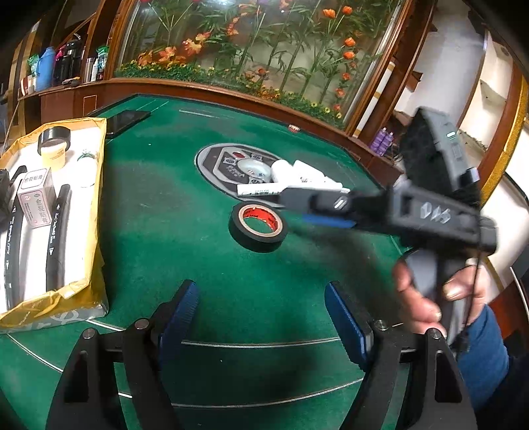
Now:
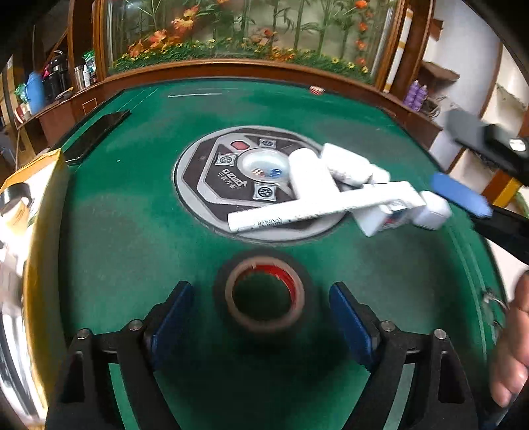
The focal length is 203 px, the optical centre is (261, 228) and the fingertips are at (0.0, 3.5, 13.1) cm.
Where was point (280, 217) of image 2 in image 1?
[268, 190]
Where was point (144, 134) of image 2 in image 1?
[166, 132]
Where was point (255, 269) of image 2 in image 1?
[253, 213]
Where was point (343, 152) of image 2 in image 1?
[308, 166]
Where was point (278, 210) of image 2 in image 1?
[267, 186]
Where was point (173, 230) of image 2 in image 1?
[198, 190]
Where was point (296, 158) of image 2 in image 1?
[277, 165]
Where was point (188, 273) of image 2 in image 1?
[211, 210]
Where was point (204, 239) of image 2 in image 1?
[220, 196]
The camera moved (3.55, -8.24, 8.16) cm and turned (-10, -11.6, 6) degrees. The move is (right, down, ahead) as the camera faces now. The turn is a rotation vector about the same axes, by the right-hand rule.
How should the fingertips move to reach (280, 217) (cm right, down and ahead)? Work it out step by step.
Same point in image 1: (268, 190)
Lens distortion: small
Without the rotation = (268, 190) rotated by (10, 11.6, -6) degrees = (305, 147)
Parallax in y = 147 - 217 = -70 px
Pixels from centre = 147 - 228 = -81 px
Depth = (focal length × move down - pixels from centre × move ahead) / parallax = (203 × (-8.24) - (-81) × 8.16) / (-70) = (-1672.72 - (-660.96)) / (-70) = -1011.76 / (-70) = 14.5 cm
Right of the camera = (x - centre x) × depth / focal length = (280 - 261) × 14.5 / 203 = 1.4 cm
Down from the camera = (y - centre y) × depth / focal length = (217 - 228) × 14.5 / 203 = -0.8 cm
From the fingertips = (right, down, depth) - fingertips = (1.4, -0.8, 14.5) - (0.0, 3.5, 13.1) = (1.4, -4.3, 1.4) cm
If I closed now, would that point be between the fingertips? no
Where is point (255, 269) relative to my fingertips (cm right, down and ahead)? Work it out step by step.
Same point in image 1: (253, 213)
Lens distortion: small
Without the rotation = (253, 213) rotated by (10, 11.6, -6) degrees = (291, 175)
Parallax in y = 175 - 269 = -94 px
Pixels from centre = 175 - 228 = -53 px
Depth = (focal length × move down - pixels from centre × move ahead) / parallax = (203 × (-8.24) - (-53) × 8.16) / (-94) = (-1672.72 - (-432.48)) / (-94) = -1240.24 / (-94) = 13.2 cm
Right of the camera = (x - centre x) × depth / focal length = (255 - 261) × 13.2 / 203 = -0.4 cm
Down from the camera = (y - centre y) × depth / focal length = (269 - 228) × 13.2 / 203 = 2.7 cm
From the fingertips = (right, down, depth) - fingertips = (-0.4, 2.7, 13.2) - (0.0, 3.5, 13.1) = (-0.4, -0.8, 0.1) cm
If I closed now, would that point be between the fingertips? yes
